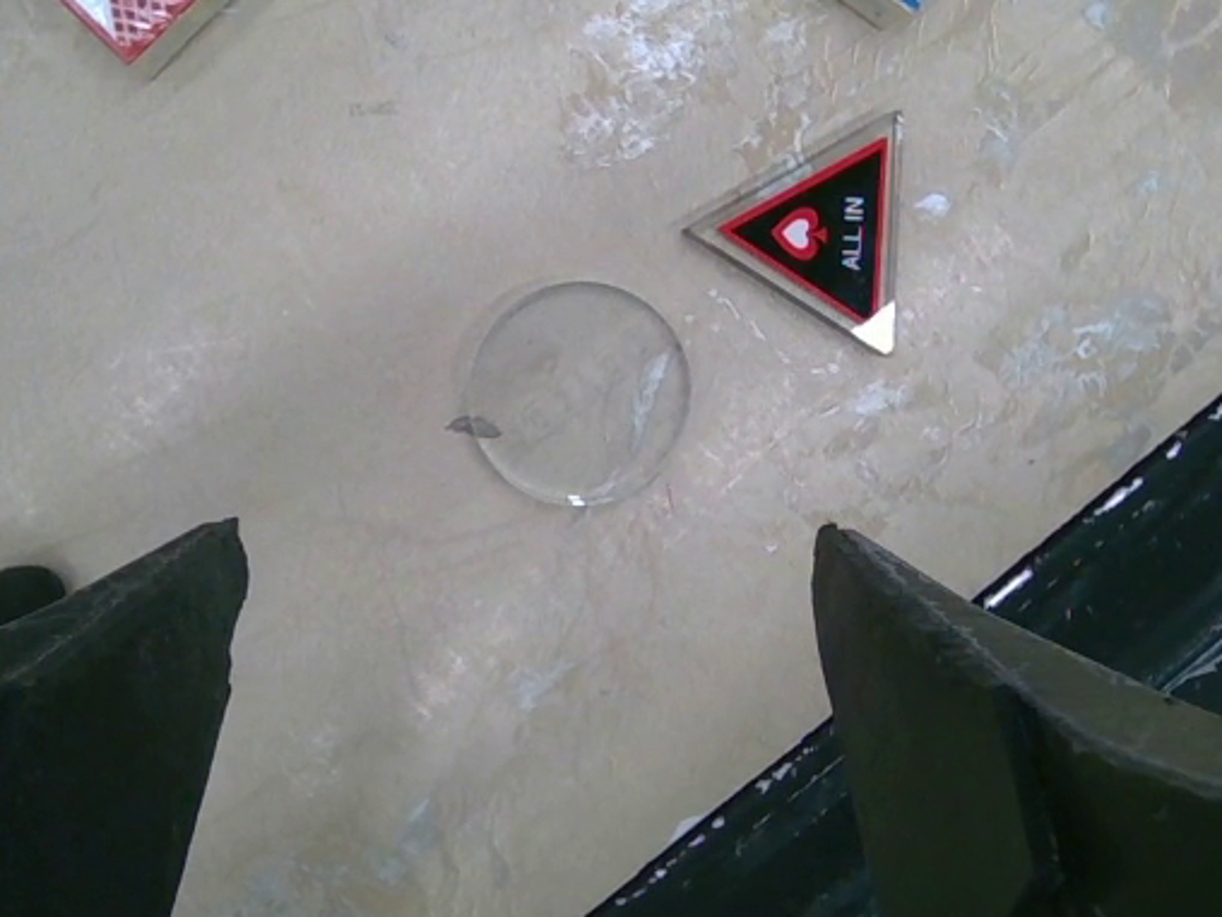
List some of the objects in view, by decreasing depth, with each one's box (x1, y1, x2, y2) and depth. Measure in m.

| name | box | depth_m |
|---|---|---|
| black triangular all-in button | [688, 116, 897, 354] | 0.295 |
| clear round plastic disc | [464, 282, 690, 505] | 0.293 |

